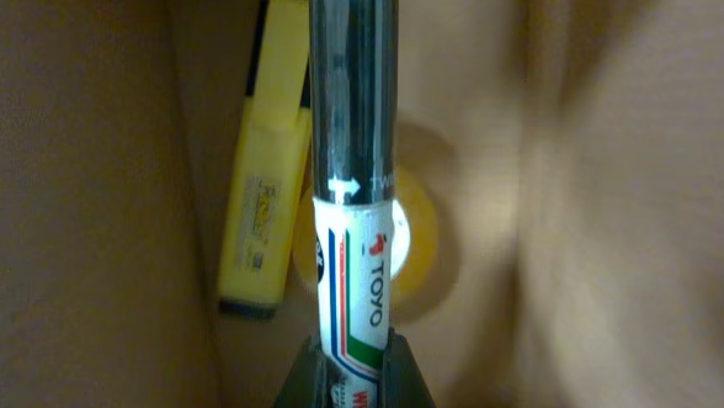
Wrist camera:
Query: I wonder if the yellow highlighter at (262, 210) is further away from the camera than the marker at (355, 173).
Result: Yes.
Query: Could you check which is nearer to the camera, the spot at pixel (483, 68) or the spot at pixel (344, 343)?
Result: The spot at pixel (344, 343).
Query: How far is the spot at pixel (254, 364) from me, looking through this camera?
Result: About 17.2 centimetres.
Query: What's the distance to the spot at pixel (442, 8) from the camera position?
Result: Roughly 14.7 centimetres.
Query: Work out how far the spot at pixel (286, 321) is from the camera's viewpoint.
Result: It's about 16.8 centimetres away.
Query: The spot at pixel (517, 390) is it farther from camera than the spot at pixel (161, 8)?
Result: Yes.
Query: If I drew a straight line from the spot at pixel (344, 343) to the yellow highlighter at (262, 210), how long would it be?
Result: About 8.7 centimetres.
